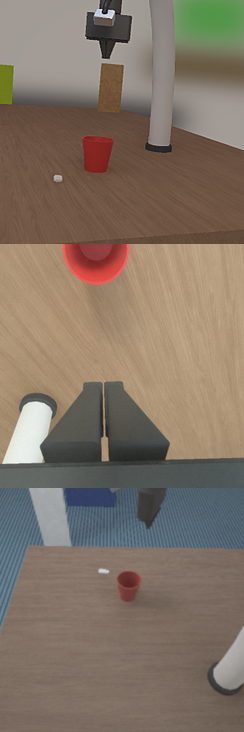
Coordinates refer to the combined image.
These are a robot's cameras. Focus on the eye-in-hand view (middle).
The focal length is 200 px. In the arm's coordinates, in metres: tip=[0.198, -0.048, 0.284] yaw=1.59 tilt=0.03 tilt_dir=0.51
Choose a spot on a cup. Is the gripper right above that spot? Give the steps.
Cup: pixel (96, 261)
Going straight down, the gripper lands at: (98, 282)
Error right in the image ≈ -0.003 m
Error up in the image ≈ 0.012 m
Image right, in the arm's axes = (cos(yaw), sin(yaw)) = (cos(1.59), sin(1.59)) = (-0.019, 1.000)
Image up, in the arm's axes = (-sin(yaw), cos(yaw)) = (-1.000, -0.019)
Move = error right * image right + error up * image up = -0.003 * (-0.019, 1.000) + 0.012 * (-1.000, -0.019) = (-0.012, -0.003) m
New position = tip + move = (0.198, -0.048) + (-0.012, -0.003) = (0.186, -0.051) m
Length of the move = sqrt((-0.012)^2 + (-0.003)^2) = 0.012 m
Lined up (within 0.02 m)? 0.012 < 0.02, so yes
